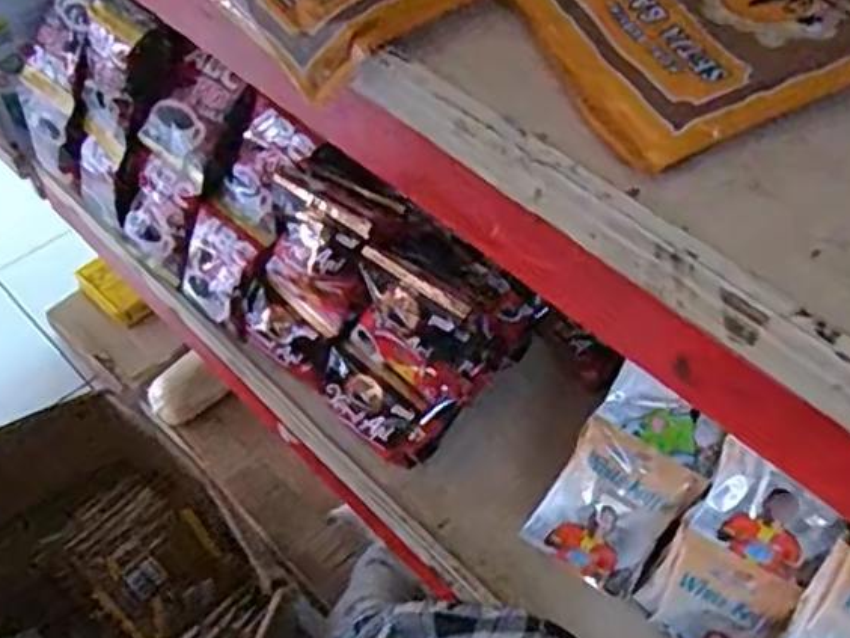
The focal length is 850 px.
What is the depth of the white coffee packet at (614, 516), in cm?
57.1
